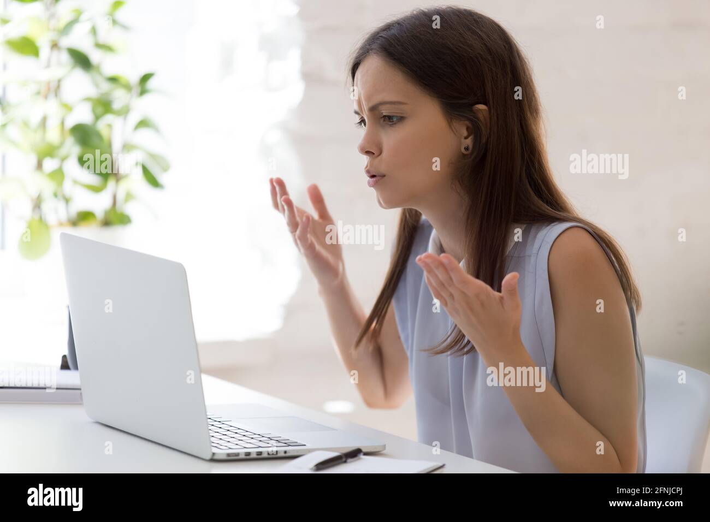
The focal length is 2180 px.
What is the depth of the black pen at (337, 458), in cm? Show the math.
Edge pixels: (311, 469), (363, 451)
Actual span across the view ≈ 6.6 cm
Apparent span = √((363 − 311)² + (469 − 451)²) = 55 px
Depth = focal length × actual span / apparent span = 2180 × 6.6 / 55 = 261.6 cm
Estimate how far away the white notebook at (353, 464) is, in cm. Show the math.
Edge pixels: (282, 465), (444, 465)
Actual span across the view ≈ 19.6 cm
Apparent span = 444 − 282 = 162 px
Depth = focal length × actual span / apparent span = 2180 × 19.6 / 162 = 263.8 cm
